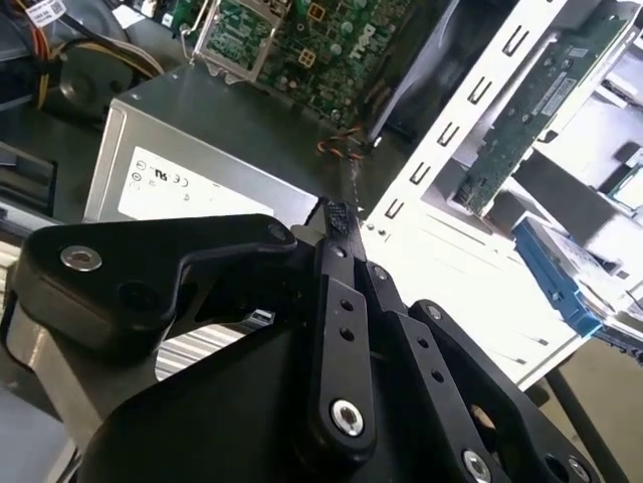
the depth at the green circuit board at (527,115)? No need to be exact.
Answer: I'd say 29cm.
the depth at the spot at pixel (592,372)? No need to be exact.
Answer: I'd say 176cm.
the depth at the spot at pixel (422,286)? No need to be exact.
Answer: I'd say 45cm.
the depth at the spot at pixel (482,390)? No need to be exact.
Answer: I'd say 9cm.
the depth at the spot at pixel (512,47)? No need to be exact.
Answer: I'd say 16cm.
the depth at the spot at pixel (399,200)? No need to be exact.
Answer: I'd say 20cm.
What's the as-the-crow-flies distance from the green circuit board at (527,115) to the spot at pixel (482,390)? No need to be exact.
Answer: Approximately 26cm.
